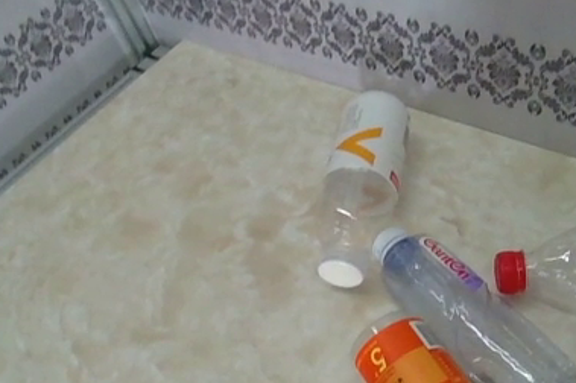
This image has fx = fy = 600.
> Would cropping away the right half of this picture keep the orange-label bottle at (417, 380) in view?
no
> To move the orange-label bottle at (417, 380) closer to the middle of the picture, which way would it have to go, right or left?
left
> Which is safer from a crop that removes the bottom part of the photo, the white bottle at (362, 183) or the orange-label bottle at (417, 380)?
the white bottle
